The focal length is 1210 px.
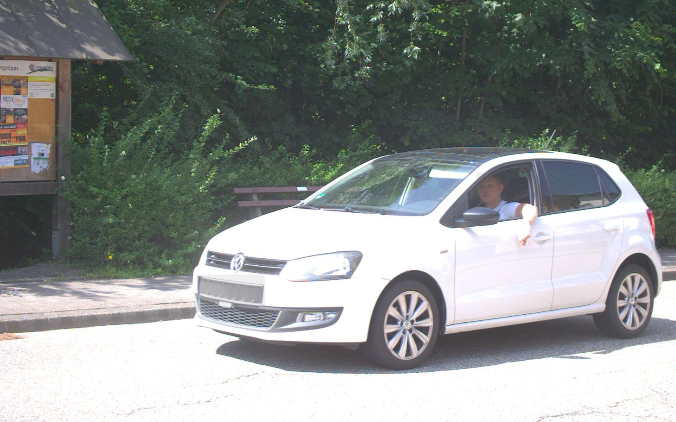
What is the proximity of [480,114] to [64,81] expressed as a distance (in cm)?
872

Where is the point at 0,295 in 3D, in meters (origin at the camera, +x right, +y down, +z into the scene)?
(-2.77, 0.69, 9.91)

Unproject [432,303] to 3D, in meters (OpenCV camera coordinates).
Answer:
(0.61, 0.59, 7.72)

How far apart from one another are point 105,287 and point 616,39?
9.85m

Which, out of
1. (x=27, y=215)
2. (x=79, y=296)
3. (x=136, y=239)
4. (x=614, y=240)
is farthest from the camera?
(x=27, y=215)

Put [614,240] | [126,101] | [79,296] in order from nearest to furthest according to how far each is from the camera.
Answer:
[614,240]
[79,296]
[126,101]

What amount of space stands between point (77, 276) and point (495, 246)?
4.91 meters

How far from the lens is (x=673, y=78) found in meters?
16.9

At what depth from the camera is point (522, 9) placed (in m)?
16.7

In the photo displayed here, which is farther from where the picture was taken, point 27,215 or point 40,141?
point 27,215

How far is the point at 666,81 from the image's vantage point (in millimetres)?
19364

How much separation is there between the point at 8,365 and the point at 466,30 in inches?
440

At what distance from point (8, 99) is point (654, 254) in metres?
6.18

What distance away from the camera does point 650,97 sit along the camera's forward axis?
65.1 feet

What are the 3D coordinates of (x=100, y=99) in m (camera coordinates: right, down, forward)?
(-3.18, -1.49, 16.18)

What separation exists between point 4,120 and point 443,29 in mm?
7551

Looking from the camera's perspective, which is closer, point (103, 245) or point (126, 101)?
point (103, 245)

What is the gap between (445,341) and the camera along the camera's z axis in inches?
307

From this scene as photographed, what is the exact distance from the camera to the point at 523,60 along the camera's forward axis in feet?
55.8

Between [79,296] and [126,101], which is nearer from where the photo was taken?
[79,296]

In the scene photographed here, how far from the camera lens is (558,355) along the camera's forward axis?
8.65 metres

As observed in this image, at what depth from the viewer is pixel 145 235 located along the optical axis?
38.1ft

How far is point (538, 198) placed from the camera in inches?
361
